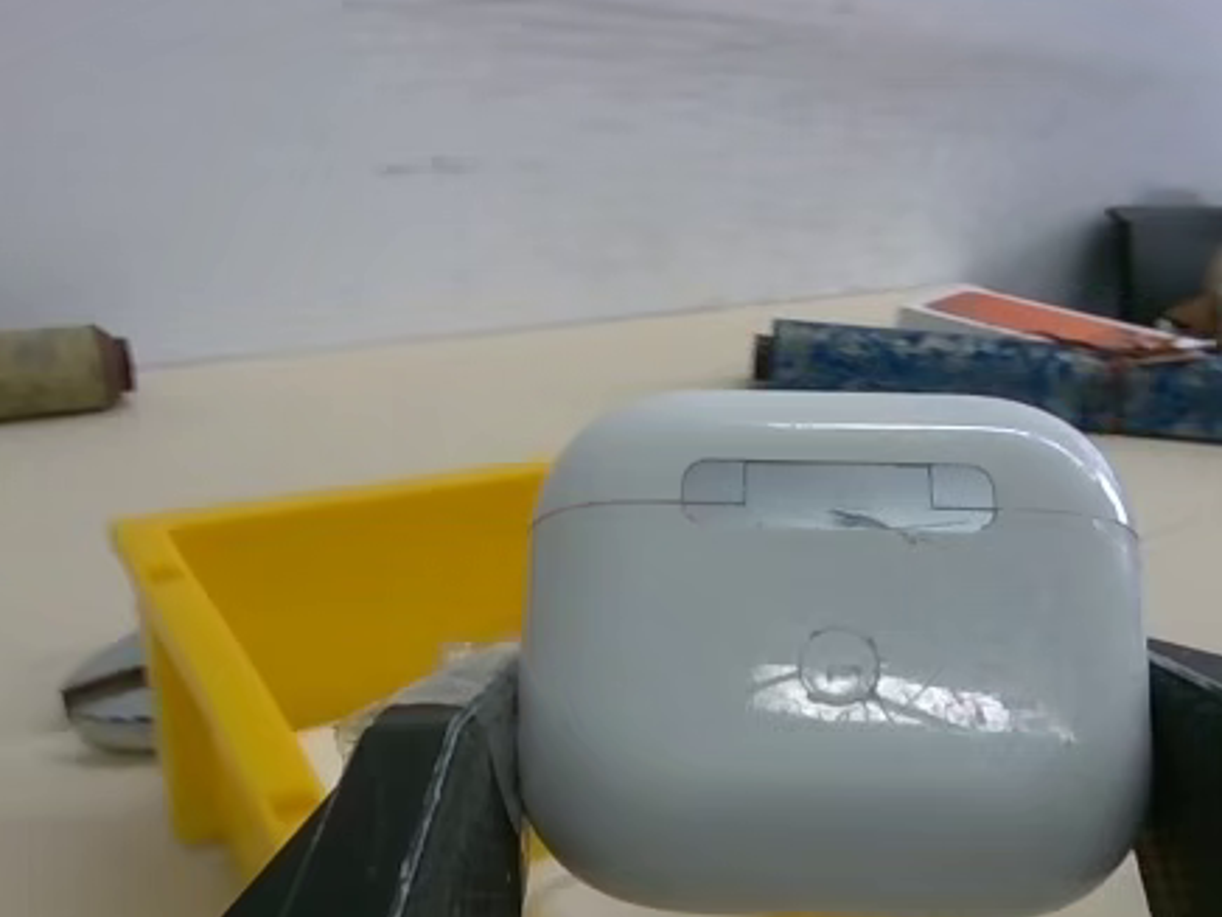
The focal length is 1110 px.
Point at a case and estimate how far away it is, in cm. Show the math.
Position in the image: (831, 626)
Opposite edges: (523, 646), (1147, 665)
Span in the image = √((1147 - 523)² + (665 - 646)²) = 624 px
Physical span ≈ 5.2 cm
Distance = focal length × physical span / span in the image = 1110 × 5.2 / 624 = 9.2 cm
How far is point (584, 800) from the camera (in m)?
0.09
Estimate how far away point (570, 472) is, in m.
0.10
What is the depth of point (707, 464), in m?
0.10
